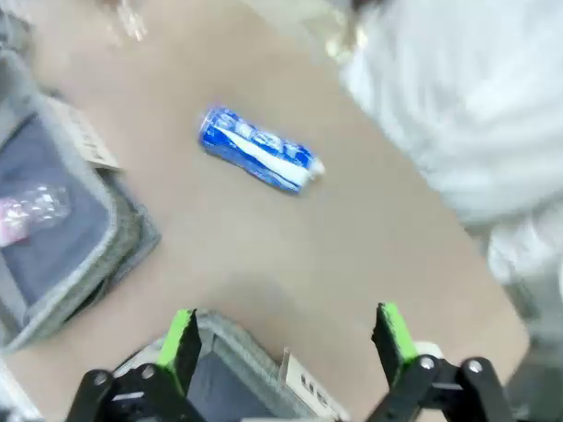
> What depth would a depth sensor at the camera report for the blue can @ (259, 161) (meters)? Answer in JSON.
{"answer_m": 0.352}
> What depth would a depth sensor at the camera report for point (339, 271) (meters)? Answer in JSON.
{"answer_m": 0.379}
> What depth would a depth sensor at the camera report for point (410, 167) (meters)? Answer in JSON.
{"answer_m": 0.425}
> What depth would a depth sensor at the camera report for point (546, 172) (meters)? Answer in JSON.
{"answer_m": 0.305}
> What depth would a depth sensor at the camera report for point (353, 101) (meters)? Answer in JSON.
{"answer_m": 0.434}
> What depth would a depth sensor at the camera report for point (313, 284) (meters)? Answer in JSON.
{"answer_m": 0.371}
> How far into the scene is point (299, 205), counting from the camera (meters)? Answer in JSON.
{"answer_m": 0.389}
